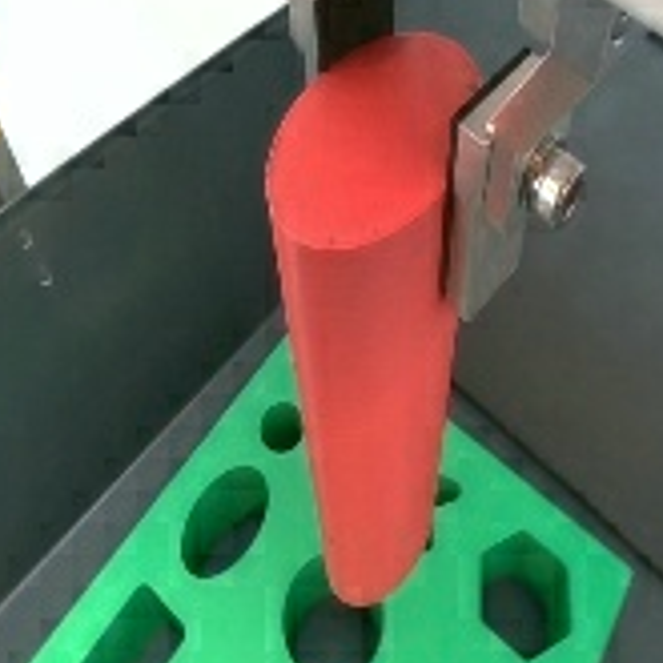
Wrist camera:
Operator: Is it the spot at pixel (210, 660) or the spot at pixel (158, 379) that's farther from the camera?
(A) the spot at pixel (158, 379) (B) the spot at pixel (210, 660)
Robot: A
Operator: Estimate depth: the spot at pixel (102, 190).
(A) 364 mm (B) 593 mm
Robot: A
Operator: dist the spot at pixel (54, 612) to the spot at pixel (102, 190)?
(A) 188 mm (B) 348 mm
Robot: A
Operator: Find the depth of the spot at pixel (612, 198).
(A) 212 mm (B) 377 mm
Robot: B
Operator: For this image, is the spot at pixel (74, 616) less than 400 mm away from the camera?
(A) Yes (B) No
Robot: A
